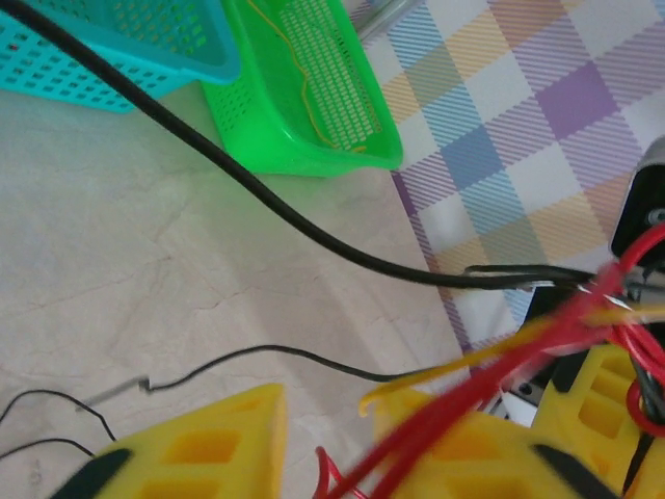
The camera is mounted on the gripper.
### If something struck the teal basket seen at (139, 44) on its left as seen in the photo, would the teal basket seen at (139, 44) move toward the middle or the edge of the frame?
the middle

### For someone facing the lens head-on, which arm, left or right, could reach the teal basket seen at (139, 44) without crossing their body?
right

